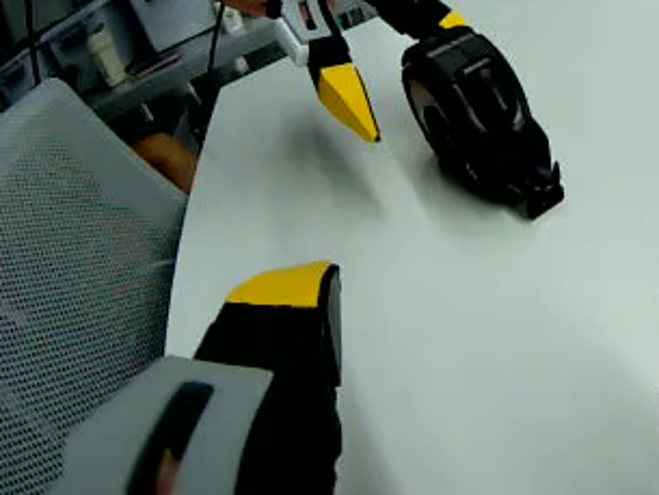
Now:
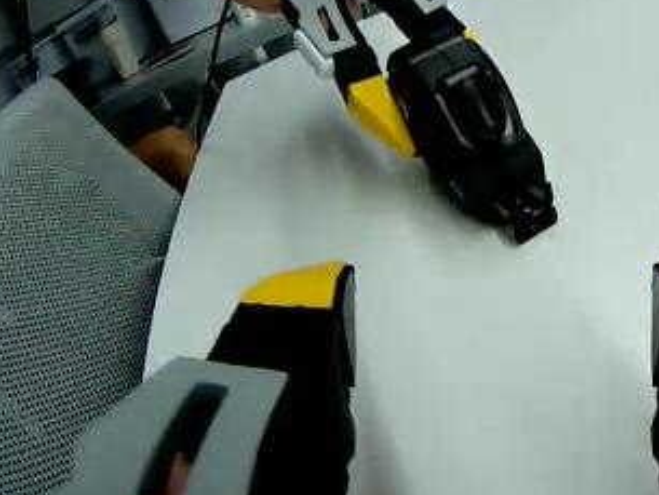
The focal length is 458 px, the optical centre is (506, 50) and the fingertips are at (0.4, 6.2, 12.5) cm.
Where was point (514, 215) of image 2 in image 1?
[526, 193]
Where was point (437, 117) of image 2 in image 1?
[456, 106]
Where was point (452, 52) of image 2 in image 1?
[466, 46]
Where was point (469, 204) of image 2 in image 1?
[482, 186]
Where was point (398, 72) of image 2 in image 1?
[413, 66]
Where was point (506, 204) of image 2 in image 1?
[518, 183]
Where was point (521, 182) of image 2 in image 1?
[530, 164]
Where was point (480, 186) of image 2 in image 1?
[494, 168]
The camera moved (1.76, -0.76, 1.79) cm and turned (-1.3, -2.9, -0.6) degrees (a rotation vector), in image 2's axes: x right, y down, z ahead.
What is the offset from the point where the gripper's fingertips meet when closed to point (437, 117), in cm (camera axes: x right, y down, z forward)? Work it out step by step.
In image 1: (456, 106)
Lens distortion: small
Without the rotation = (456, 106) rotated by (1.3, 2.9, 0.6) degrees = (479, 95)
Shift in x = 479 − 437 = 42 px
Pixels from centre = 479 − 506 = -27 px
Depth = (focal length × move right − pixels from centre × move ahead) ÷ shift = (458 × 1.76 − (-27) × 1.79) ÷ 42 = (806.08 − (-48.33)) ÷ 42 = 854.41 ÷ 42 = 20.3 cm
Right of the camera = (x − centre x) × depth ÷ focal length = (437 − 506) × 20.3 ÷ 458 = -3.1 cm
Down from the camera = (y − centre y) × depth ÷ focal length = (117 − 50) × 20.3 ÷ 458 = 3.0 cm
From the fingertips = (right, down, depth) − fingertips = (-3.1, 3.0, 20.3) − (0.4, 6.2, 12.5) = (-3.5, -3.2, 7.8) cm
Between the fingers? no
